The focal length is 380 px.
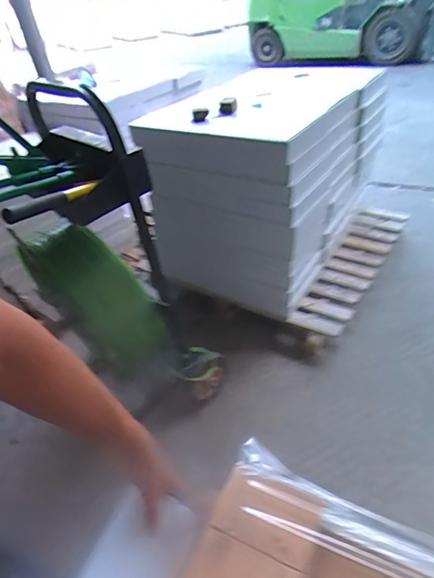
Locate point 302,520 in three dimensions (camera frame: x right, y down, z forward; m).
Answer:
(0.065, 0.175, 0.288)

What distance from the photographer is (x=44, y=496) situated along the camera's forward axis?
1.205 meters

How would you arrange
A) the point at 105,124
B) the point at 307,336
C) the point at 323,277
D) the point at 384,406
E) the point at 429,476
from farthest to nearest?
the point at 323,277, the point at 307,336, the point at 384,406, the point at 429,476, the point at 105,124

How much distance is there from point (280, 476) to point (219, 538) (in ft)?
0.220

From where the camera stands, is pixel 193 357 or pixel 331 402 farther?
pixel 331 402

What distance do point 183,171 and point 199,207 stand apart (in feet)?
0.465

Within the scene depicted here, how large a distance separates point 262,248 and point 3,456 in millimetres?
1133

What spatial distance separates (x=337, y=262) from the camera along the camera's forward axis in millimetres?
1705

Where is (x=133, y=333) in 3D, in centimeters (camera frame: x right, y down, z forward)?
(-22.0, 11.5, 99.4)

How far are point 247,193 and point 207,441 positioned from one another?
0.889 m

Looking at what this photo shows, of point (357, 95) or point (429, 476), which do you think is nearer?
point (429, 476)

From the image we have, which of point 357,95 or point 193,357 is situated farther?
point 357,95

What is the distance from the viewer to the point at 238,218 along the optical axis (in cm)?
134.2

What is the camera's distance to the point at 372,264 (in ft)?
5.474

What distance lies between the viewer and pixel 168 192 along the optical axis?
4.918 ft

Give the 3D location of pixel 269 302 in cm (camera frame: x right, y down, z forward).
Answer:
(20.2, 5.2, 146.0)

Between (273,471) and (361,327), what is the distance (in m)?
1.361

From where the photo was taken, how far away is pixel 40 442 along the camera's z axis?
50.54 inches

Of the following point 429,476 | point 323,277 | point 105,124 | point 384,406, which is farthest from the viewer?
point 323,277

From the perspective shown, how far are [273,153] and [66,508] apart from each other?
49.11 inches

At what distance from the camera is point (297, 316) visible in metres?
1.432

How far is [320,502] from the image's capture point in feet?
0.970

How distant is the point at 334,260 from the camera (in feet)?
5.627
